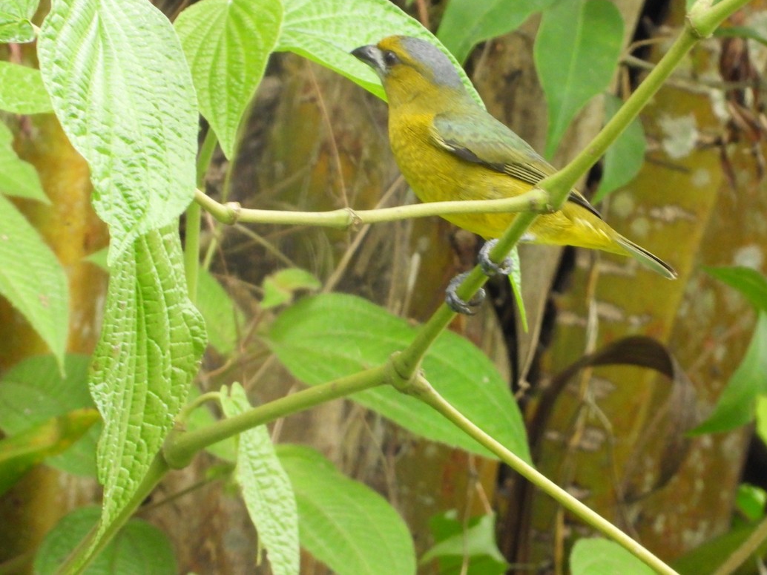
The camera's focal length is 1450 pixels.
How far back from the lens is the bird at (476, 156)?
38.7 centimeters.

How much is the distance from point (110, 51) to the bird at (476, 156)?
16.7 centimeters.

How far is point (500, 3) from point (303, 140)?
7.1 centimeters.

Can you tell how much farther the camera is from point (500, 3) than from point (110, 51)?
18.5 centimeters.

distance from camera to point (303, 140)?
43.2 centimeters.

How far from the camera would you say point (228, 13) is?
28.6 centimeters.

